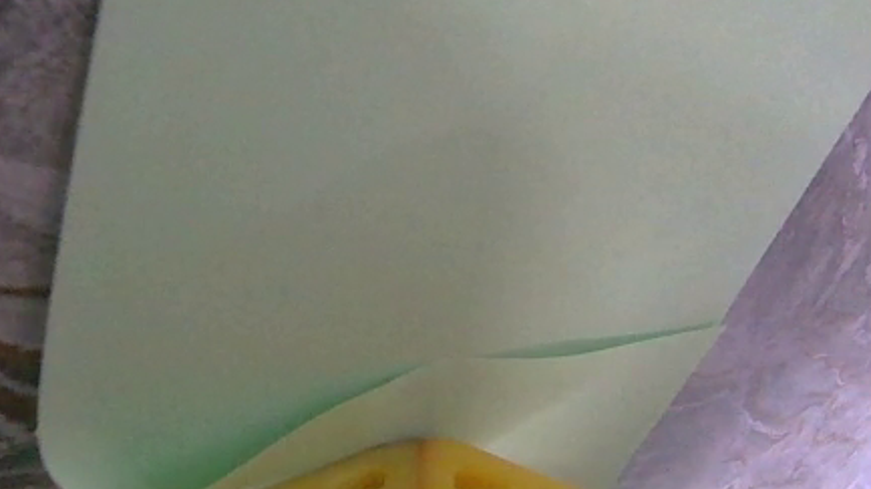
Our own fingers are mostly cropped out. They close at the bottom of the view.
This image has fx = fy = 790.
The sheet at (511, 67) is the target. How far do I shift sideways and vertically to align in centimetres? A rough figure will do.
1 cm right; 5 cm up

